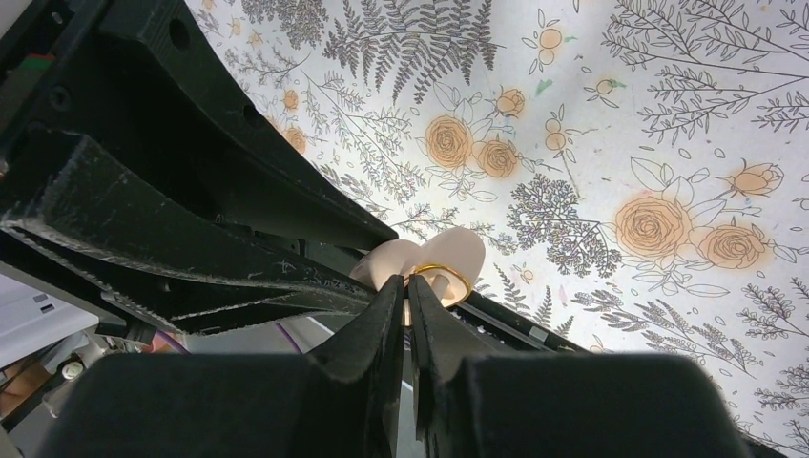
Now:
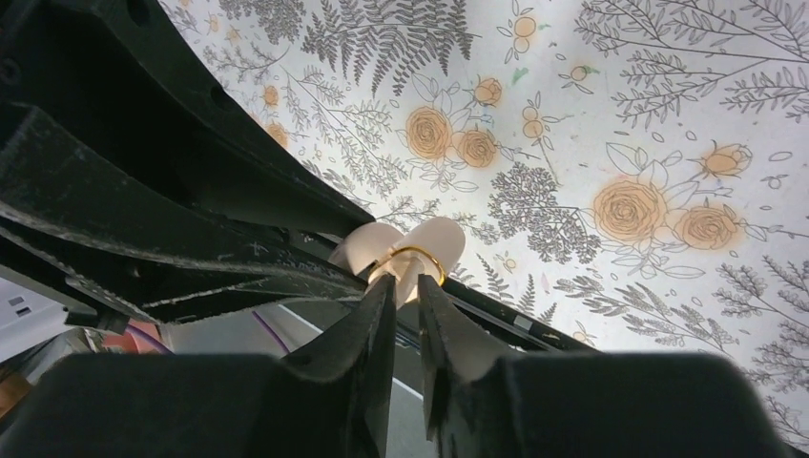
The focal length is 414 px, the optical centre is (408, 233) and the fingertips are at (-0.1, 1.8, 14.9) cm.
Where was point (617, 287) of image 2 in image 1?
[636, 302]
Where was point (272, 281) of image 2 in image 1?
[297, 296]
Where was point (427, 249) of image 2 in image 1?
[453, 267]
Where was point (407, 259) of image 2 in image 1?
[432, 275]
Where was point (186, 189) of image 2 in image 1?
[211, 198]
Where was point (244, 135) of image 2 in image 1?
[273, 153]
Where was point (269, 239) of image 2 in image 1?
[296, 255]
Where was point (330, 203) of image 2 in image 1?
[355, 220]
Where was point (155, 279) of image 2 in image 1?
[184, 293]
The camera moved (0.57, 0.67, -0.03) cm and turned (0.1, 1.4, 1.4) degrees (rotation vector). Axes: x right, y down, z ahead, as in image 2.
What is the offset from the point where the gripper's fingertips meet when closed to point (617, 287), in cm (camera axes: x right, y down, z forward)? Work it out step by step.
Match in image 1: (636, 302)
Lens distortion: small
Without the rotation = (636, 302) rotated by (-0.1, -1.4, -1.4) degrees = (625, 296)
Disparity in y = 296 - 287 = 9 px, too small to triangulate
Depth by eye ~ 27.5 cm
Right of the camera = (x - centre x) * depth / focal length = (617 - 408) * 27.5 / 414 = 13.9 cm
Down from the camera = (y - centre y) * depth / focal length = (287 - 233) * 27.5 / 414 = 3.6 cm
From the fingertips = (right, down, depth) - fingertips = (13.9, 3.6, 27.5) - (-0.1, 1.8, 14.9) = (14.0, 1.8, 12.6) cm
Would closing now pinch that exact spot? no
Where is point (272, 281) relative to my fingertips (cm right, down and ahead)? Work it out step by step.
Match in image 1: (297, 296)
Lens distortion: small
Without the rotation = (297, 296) rotated by (-0.1, -1.4, -1.4) degrees = (288, 300)
Disparity in y = 300 - 281 = 19 px
Pixels from centre = 300 - 233 = 67 px
Depth = (focal length * move down - pixels from centre * move ahead) / disparity = (414 * 0.67 - 67 * (-0.03)) / 19 = (277.38 - (-2.01)) / 19 = 279.39 / 19 = 14.7 cm
Right of the camera = (x - centre x) * depth / focal length = (272 - 408) * 14.7 / 414 = -4.8 cm
Down from the camera = (y - centre y) * depth / focal length = (281 - 233) * 14.7 / 414 = 1.7 cm
From the fingertips = (right, down, depth) - fingertips = (-4.8, 1.7, 14.7) - (-0.1, 1.8, 14.9) = (-4.7, -0.1, -0.2) cm
Would closing now pinch that exact spot? maybe
